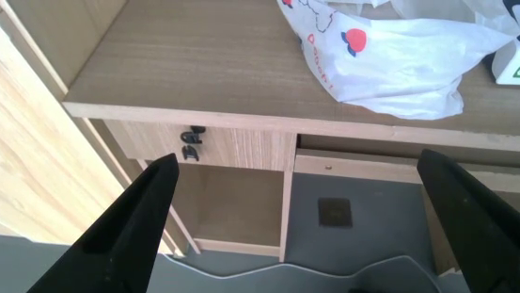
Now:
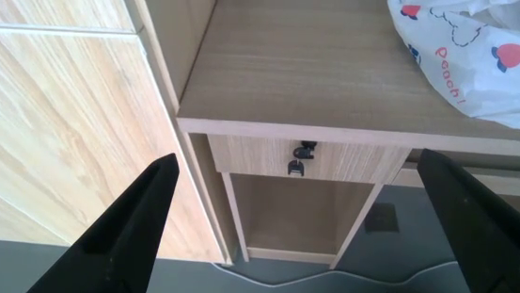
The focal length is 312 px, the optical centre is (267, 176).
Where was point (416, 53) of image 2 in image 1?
[300, 41]
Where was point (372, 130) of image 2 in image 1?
[245, 114]
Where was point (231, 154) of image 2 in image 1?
[133, 139]
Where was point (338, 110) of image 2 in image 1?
[217, 95]
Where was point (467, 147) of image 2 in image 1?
[339, 131]
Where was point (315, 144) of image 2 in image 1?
[204, 129]
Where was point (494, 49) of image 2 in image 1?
[343, 34]
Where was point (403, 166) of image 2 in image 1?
[297, 152]
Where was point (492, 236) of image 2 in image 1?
on the gripper
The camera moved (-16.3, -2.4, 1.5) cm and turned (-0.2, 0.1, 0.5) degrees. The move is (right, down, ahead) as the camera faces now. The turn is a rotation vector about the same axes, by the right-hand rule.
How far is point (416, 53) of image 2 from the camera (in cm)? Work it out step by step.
In image 1: (300, 41)
Lens distortion: small
With the camera's turn undone = (300, 41) rotated by (0.2, -0.1, -0.5) degrees = (298, 39)
Parallax in x = 298 - 416 = -118 px
Pixels from centre = 298 - 267 = 31 px
Depth = (focal length · move right - pixels from centre · move ahead) / parallax = (312 · (-16.3) - 31 · 1.5) / (-118) = (-5085.6 - 46.5) / (-118) = -5132.1 / (-118) = 43.5 cm
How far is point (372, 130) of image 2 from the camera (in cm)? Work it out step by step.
In image 1: (245, 114)
Lens distortion: small
With the camera's turn undone = (245, 114) rotated by (0.2, -0.1, -0.5) degrees = (244, 113)
Parallax in x = 244 - 372 = -128 px
Pixels from centre = 244 - 267 = -23 px
Depth = (focal length · move right - pixels from centre · move ahead) / parallax = (312 · (-16.3) - (-23) · 1.5) / (-128) = (-5085.6 - (-34.5)) / (-128) = -5051.1 / (-128) = 39.5 cm
